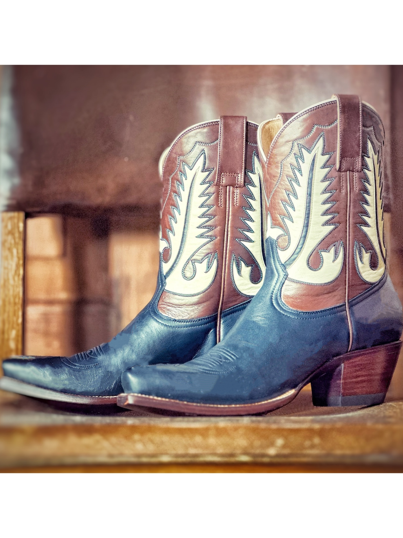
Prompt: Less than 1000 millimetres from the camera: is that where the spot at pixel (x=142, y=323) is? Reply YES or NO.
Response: YES

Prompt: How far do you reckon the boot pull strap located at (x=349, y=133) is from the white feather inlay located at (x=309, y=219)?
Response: 87 millimetres

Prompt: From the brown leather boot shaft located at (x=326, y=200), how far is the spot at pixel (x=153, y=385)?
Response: 234 millimetres

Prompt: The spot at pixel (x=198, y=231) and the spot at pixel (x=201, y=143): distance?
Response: 90 millimetres

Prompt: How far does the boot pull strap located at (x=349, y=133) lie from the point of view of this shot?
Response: 704 millimetres

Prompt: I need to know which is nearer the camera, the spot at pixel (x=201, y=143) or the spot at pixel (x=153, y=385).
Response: the spot at pixel (x=153, y=385)

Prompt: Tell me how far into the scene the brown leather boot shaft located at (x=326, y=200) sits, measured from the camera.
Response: 708 millimetres

